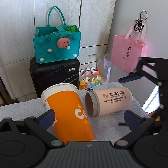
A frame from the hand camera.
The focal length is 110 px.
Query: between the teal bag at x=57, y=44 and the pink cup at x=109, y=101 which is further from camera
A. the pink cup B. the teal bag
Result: B
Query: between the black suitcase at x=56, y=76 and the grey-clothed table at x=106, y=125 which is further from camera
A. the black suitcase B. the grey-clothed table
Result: A
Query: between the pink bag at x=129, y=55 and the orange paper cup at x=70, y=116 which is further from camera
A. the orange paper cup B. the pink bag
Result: B
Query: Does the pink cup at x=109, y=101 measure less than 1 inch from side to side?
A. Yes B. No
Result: B
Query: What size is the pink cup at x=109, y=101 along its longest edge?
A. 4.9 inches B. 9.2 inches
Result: A
